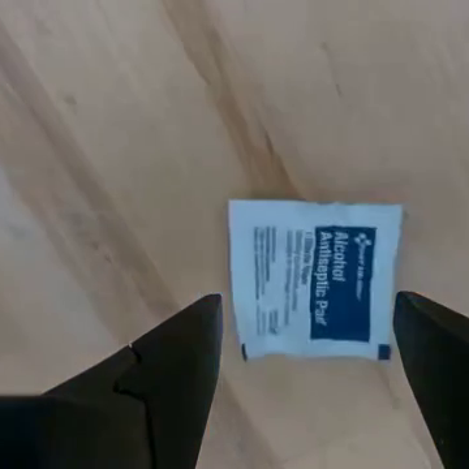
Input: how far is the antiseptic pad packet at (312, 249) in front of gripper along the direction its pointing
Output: 15 millimeters
